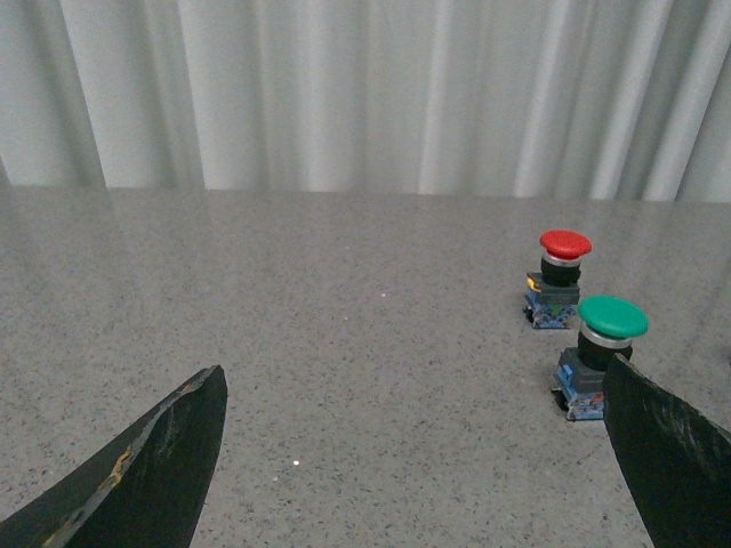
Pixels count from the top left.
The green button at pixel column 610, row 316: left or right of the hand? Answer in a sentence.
From the hand's current position, the green button at pixel column 610, row 316 is to the right.

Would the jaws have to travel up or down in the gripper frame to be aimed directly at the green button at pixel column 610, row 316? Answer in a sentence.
For pointing at the green button at pixel column 610, row 316, the required vertical shift in the gripper's frame is down.

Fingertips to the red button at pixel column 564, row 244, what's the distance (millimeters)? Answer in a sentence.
Distance from the claw tips to the red button at pixel column 564, row 244 is estimated at 288 millimetres.

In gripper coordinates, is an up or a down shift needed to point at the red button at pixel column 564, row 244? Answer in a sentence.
To aim directly at the red button at pixel column 564, row 244, the end effector must shift, in its own frame, down.

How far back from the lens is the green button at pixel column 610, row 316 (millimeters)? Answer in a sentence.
The distance from the camera to the green button at pixel column 610, row 316 comes out to 264 millimetres.

